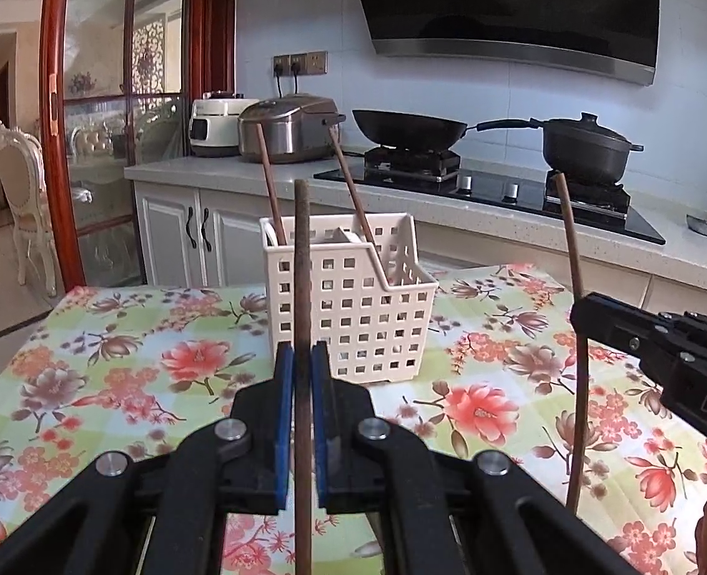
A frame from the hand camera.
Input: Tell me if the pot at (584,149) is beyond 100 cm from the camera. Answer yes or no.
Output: No
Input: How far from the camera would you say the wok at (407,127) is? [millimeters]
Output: Approximately 846 mm
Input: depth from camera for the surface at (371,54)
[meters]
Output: Approximately 1.187 m
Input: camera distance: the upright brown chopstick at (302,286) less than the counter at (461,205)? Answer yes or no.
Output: Yes
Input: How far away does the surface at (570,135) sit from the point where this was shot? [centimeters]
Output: Approximately 70.6 cm
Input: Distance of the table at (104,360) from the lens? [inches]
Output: Approximately 14.0 in
